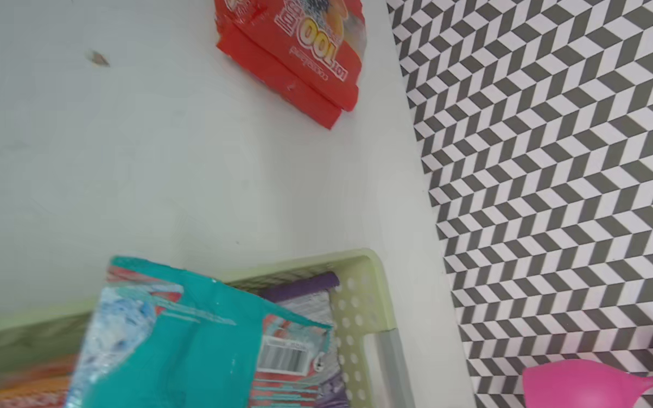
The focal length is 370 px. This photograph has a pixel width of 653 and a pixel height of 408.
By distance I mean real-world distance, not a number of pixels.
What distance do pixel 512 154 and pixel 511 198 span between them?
0.171 feet

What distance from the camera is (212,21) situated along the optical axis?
373mm

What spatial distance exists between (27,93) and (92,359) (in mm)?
174

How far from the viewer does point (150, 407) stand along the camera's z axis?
0.172m

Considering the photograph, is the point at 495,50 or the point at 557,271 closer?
the point at 557,271

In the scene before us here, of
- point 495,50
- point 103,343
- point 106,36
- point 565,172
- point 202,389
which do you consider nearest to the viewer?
point 103,343

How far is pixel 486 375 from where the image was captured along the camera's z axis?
0.454 metres

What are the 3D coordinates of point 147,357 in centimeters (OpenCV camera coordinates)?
(-7.5, 6.3, 17.5)

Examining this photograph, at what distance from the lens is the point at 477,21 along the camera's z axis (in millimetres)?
467

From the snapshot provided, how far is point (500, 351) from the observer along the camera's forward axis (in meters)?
0.442

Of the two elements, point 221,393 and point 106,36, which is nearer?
point 221,393

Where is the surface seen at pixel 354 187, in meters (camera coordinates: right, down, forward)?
(0.040, -0.018, 0.460)

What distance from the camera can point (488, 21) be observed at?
45.5cm

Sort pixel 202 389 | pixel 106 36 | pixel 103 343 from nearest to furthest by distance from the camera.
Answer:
pixel 103 343, pixel 202 389, pixel 106 36

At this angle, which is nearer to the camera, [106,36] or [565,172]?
[106,36]

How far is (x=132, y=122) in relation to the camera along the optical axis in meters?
0.297

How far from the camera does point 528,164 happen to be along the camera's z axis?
418 millimetres

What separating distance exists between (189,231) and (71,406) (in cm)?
15.1

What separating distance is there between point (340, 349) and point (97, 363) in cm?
17.7

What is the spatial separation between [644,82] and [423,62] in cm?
28.0

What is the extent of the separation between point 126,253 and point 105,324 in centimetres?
10.7

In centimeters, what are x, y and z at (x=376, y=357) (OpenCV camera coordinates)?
(4.1, 11.3, 27.8)

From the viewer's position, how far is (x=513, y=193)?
0.431 metres
